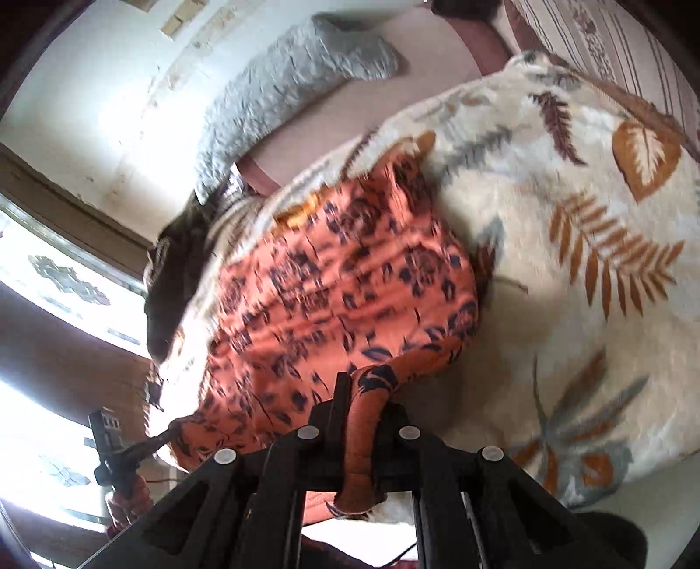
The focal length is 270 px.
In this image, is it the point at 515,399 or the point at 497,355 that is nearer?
the point at 515,399

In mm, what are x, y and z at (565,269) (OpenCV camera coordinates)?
(179, -33, 175)

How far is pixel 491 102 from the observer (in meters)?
0.31

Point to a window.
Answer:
(65, 280)

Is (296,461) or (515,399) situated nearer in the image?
(296,461)

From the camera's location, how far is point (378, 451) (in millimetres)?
76

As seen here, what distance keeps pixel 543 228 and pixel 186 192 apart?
137.0 centimetres

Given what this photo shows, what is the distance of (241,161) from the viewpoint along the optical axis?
0.67 m

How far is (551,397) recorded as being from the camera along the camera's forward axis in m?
0.15

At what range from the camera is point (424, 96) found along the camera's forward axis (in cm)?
46.4

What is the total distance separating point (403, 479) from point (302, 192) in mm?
598

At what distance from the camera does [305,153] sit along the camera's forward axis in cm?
62.3

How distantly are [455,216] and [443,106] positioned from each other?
0.983 ft

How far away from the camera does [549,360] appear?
161 mm

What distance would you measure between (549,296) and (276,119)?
64.0cm

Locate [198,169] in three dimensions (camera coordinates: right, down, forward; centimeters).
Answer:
(-45.8, -40.7, 60.9)

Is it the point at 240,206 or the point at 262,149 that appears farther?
the point at 240,206

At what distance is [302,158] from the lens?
0.64 meters

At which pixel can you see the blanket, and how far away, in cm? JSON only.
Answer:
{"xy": [568, 285], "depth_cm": 17.0}
